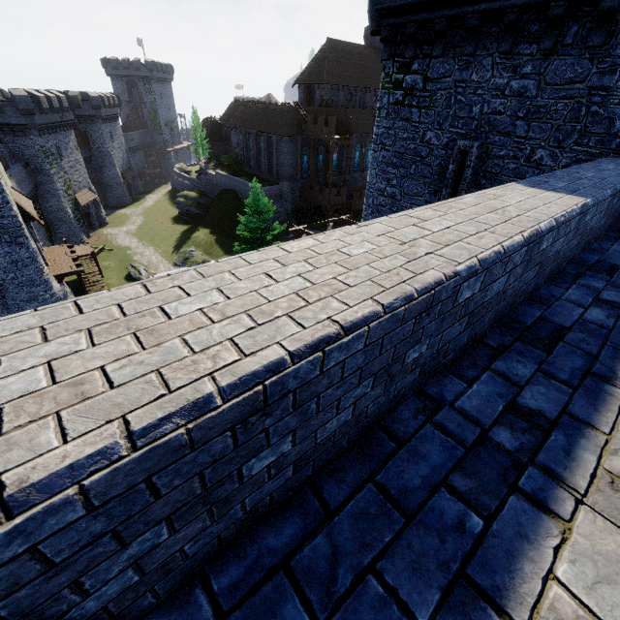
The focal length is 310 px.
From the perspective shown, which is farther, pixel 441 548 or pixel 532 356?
pixel 532 356

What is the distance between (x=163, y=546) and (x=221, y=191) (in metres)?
54.1

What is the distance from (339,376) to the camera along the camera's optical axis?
1.45 m

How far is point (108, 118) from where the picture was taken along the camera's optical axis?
5434 cm

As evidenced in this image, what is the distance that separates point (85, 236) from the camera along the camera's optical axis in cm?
4375

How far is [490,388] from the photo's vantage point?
2441 mm

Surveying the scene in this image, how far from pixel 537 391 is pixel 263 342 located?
238 centimetres

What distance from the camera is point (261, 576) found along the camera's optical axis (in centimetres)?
143

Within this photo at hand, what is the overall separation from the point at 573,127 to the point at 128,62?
9117cm

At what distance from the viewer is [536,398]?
2.40 m

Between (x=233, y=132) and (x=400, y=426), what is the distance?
2269 inches

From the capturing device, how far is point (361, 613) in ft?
4.37

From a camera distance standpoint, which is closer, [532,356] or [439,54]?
[532,356]

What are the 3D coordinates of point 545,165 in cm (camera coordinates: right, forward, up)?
(649, 853, 399)

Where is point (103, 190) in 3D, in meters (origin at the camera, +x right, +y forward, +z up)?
(-38.01, 56.97, 21.99)

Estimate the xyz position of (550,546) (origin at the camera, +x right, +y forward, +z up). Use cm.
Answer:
(123, 158, -121)

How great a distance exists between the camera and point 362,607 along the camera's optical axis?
1347mm

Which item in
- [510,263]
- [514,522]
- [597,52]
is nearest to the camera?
[514,522]

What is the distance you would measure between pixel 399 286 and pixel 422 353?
2.11 feet

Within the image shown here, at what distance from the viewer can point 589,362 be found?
275 centimetres

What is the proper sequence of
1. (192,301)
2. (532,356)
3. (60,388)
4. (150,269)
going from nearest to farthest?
(60,388)
(192,301)
(532,356)
(150,269)

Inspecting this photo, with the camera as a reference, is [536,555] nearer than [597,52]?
Yes

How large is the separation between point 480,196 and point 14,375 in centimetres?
408
